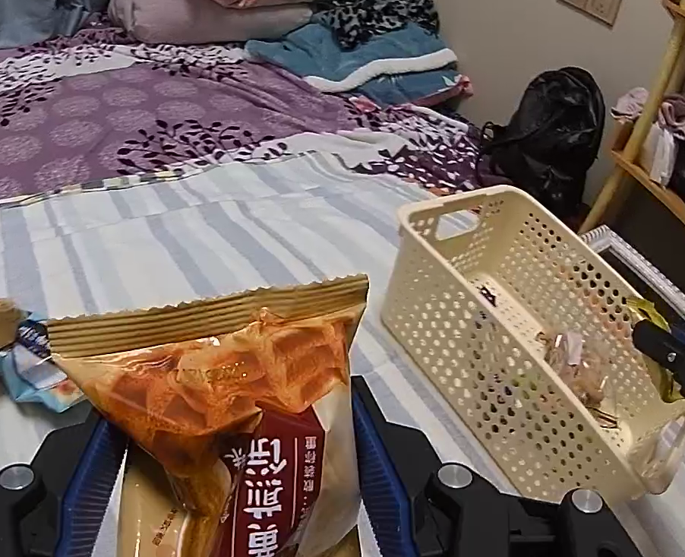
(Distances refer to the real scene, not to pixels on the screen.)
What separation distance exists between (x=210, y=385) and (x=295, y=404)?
0.018 m

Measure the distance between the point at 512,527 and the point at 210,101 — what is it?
0.998 metres

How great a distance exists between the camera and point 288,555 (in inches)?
3.35

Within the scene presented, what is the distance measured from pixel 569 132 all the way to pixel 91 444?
1004mm

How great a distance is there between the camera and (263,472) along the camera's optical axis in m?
0.083

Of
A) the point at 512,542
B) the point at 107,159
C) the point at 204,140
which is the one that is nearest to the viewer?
the point at 512,542

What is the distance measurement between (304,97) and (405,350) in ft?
2.708

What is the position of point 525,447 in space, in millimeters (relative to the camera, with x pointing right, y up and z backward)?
(137, -118, -303)

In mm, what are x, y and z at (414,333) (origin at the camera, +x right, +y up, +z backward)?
(60, -44, -381)

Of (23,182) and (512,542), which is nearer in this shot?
(512,542)

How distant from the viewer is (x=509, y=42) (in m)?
1.112

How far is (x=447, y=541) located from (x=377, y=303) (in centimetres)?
36.5

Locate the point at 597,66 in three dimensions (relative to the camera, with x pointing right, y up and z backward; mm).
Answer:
(664, 499, -950)

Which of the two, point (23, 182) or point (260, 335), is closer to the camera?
point (260, 335)

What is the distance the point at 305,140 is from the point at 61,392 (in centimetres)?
72.0

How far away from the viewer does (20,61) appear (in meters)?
0.894

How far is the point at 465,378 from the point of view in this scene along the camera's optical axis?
0.344 metres

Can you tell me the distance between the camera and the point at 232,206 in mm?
537

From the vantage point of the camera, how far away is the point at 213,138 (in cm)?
79.7

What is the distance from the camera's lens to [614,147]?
734 mm

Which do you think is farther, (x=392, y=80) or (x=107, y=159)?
(x=392, y=80)

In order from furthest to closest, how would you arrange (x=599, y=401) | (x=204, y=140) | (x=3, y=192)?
(x=204, y=140) > (x=3, y=192) > (x=599, y=401)

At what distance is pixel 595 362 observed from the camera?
33.8 cm
